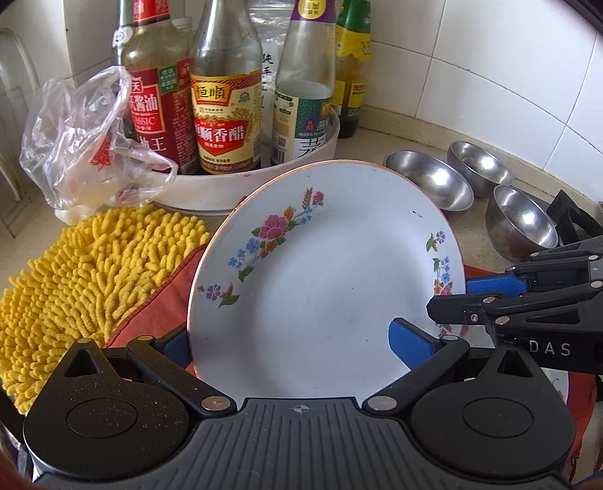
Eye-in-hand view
- range to the yellow chenille mat @ x=94, y=279: 21.5 centimeters
- viewer distance to point x=68, y=339: 17.5 centimeters
- point x=147, y=380 depth from viewpoint: 7.4 centimeters
